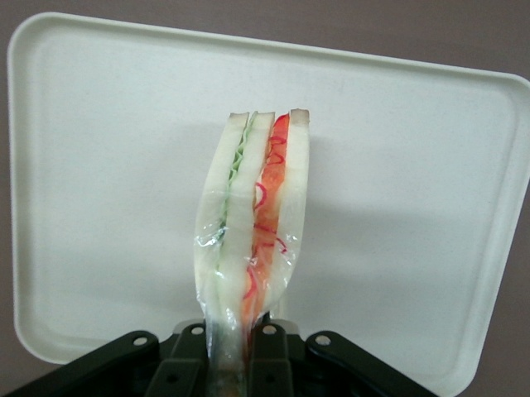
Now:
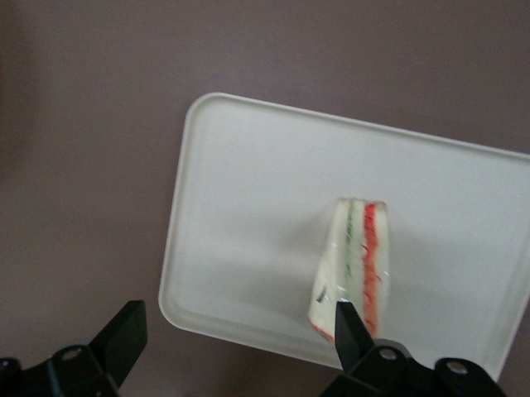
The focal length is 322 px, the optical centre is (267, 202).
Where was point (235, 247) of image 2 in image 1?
[118, 241]
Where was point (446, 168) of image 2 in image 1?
[389, 102]
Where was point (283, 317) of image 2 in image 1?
hidden
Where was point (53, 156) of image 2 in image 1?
out of view
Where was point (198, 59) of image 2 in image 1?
out of view
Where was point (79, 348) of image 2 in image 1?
on the gripper
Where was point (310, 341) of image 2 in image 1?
hidden
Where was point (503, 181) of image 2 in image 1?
[463, 113]
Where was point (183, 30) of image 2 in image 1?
out of view
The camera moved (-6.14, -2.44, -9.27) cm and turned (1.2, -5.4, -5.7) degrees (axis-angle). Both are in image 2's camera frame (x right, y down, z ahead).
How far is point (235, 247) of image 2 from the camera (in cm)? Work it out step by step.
In image 1: (118, 241)
Lens distortion: small
With the camera's turn undone = (118, 241) rotated by (-1.2, 5.4, 5.7) degrees = (150, 233)
Disparity in x = 150 − 235 = -85 px
Pixels from centre = 150 − 267 = -117 px
Depth = (focal length × move right − pixels from centre × move ahead) ÷ disparity = (322 × (-6.14) − (-117) × (-9.27)) ÷ (-85) = (-1977.08 − 1084.59) ÷ (-85) = -3061.67 ÷ (-85) = 36.0 cm
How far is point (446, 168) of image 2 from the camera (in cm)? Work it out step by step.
In image 1: (389, 102)
Lens distortion: small
With the camera's turn undone = (389, 102) rotated by (-1.2, 5.4, 5.7) degrees = (434, 120)
Disparity in y = 120 − 168 = -48 px
Pixels from centre = 120 − 202 = -82 px
Depth = (focal length × move down − pixels from centre × move ahead) ÷ disparity = (322 × (-2.44) − (-82) × (-9.27)) ÷ (-48) = (-785.68 − 760.14) ÷ (-48) = -1545.82 ÷ (-48) = 32.2 cm
